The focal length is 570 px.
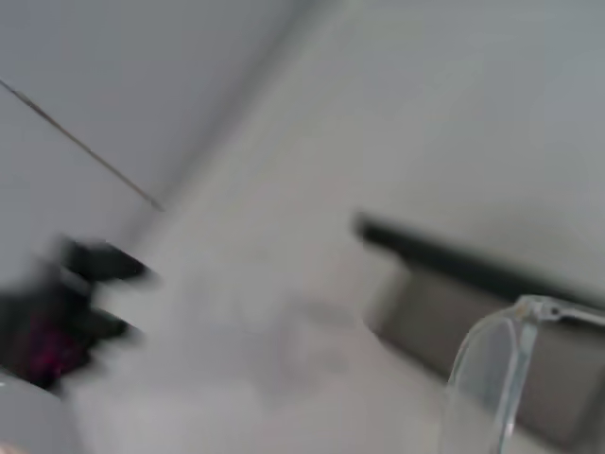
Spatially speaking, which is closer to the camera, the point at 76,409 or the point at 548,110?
the point at 548,110

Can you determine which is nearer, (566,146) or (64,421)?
(566,146)

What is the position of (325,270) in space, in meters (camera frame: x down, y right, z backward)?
(0.040, 0.016, -0.549)

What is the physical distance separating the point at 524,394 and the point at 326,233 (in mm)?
281

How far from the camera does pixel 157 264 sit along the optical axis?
726 millimetres

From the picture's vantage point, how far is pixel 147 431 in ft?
1.888

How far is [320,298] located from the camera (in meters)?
0.527

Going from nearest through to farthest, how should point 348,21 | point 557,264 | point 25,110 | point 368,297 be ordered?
point 557,264 → point 368,297 → point 25,110 → point 348,21

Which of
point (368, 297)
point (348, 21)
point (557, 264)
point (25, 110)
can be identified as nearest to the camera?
point (557, 264)

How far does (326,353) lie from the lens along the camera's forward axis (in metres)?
0.478

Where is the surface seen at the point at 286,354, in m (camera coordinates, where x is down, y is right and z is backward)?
(0.112, -0.020, -0.511)

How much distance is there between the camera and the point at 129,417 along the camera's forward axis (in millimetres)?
608

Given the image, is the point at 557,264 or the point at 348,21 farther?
the point at 348,21

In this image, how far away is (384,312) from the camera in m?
0.464

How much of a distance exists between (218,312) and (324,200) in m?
0.168

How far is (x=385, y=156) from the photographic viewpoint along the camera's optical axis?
601 millimetres

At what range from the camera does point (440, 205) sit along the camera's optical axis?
0.502 m

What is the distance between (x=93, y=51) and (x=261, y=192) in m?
0.249

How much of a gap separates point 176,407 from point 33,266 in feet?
0.792

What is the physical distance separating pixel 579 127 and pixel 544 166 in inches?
1.65

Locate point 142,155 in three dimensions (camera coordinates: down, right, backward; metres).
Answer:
(-0.086, -0.195, -0.675)

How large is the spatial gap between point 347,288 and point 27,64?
1.295ft

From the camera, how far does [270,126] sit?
0.747 meters
